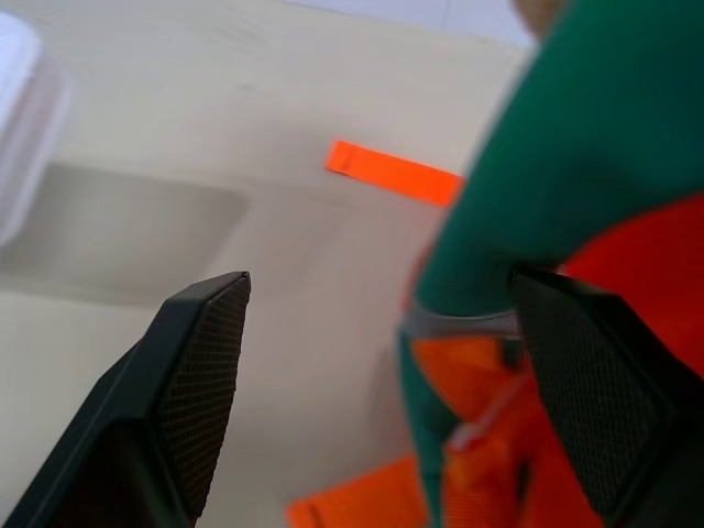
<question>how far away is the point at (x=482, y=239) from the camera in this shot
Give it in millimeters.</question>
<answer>Somewhere near 90 millimeters.</answer>
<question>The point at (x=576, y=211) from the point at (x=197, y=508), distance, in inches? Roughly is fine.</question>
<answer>Just about 3 inches.</answer>
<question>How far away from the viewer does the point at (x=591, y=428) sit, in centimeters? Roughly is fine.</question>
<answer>The camera is 7 centimeters from the point at (x=591, y=428).</answer>
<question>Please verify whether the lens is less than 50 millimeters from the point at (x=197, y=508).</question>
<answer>no</answer>
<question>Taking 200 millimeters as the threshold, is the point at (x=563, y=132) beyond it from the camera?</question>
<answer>no</answer>
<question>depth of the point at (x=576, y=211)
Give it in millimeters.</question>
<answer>82 millimeters.</answer>
